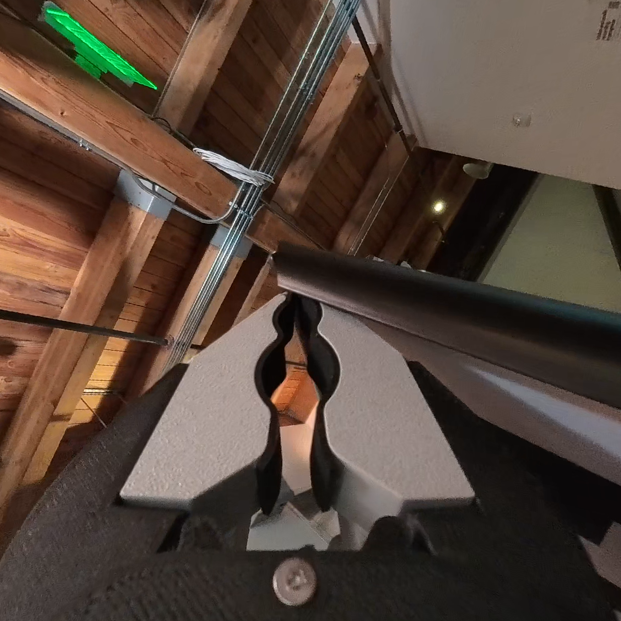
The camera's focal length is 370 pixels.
**Question:** Estimate the camera's range to pixel (x=136, y=365). Use a full sentence.
**Answer:** Looking through the camera, pixel (x=136, y=365) is about 2.98 metres away.

**Question:** Estimate the camera's range to pixel (x=441, y=597). Use a full sentence.
**Answer:** Looking through the camera, pixel (x=441, y=597) is about 0.05 metres away.

**Question:** Estimate the camera's range to pixel (x=224, y=3). Use a full sentence.
**Answer:** Looking through the camera, pixel (x=224, y=3) is about 2.15 metres away.

**Question:** Estimate the camera's range to pixel (x=196, y=14). Use a full sentence.
**Answer:** Looking through the camera, pixel (x=196, y=14) is about 2.24 metres away.

**Question:** Estimate the camera's range to pixel (x=462, y=414). Use a full sentence.
**Answer:** Looking through the camera, pixel (x=462, y=414) is about 0.08 metres away.

**Question:** Estimate the camera's range to pixel (x=6, y=164). Use a full sentence.
**Answer:** Looking through the camera, pixel (x=6, y=164) is about 1.81 metres away.

**Question:** If I'm looking through this camera, how far away is pixel (x=551, y=513)? Use a full sentence.
**Answer:** The scene depth at pixel (x=551, y=513) is 0.06 metres.

**Question:** Roughly how far is pixel (x=224, y=3) from pixel (x=6, y=164) in the actual scene? Use a full sentence.
**Answer:** The real-world distance between pixel (x=224, y=3) and pixel (x=6, y=164) is approximately 1.49 metres.

